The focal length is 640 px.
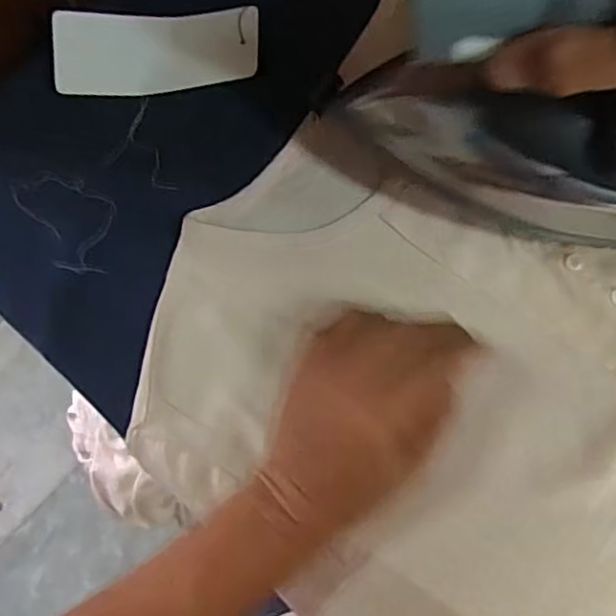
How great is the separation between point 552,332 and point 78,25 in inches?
12.65

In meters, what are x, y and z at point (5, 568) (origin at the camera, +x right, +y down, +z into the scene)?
(-0.549, 0.473, 1.188)

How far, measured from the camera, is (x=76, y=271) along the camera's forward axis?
364 millimetres

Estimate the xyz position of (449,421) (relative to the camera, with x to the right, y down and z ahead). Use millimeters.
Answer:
(66, 53, 298)

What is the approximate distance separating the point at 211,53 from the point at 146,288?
0.466ft

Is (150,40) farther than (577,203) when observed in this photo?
Yes

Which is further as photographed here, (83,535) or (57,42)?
(83,535)

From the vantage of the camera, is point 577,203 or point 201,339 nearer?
point 577,203

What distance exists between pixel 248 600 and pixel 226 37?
0.978 ft

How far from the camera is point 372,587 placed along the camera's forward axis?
0.342 metres

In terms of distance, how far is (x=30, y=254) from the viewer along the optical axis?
1.202 ft

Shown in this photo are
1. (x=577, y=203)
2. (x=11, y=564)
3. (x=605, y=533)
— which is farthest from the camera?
(x=11, y=564)

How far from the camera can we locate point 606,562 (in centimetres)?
33.6

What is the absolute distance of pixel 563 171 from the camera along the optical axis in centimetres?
27.3

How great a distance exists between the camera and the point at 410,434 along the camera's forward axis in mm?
281

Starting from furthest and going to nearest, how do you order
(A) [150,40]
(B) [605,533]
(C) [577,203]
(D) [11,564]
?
1. (D) [11,564]
2. (A) [150,40]
3. (B) [605,533]
4. (C) [577,203]

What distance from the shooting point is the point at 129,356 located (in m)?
0.358

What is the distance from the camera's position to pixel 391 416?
0.897 ft

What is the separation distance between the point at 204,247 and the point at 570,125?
0.652ft

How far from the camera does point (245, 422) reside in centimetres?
35.5

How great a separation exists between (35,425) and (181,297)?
104.4 centimetres

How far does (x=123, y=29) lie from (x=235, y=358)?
20.3 cm

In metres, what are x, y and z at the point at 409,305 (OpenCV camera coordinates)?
(0.057, -0.002, 0.357)
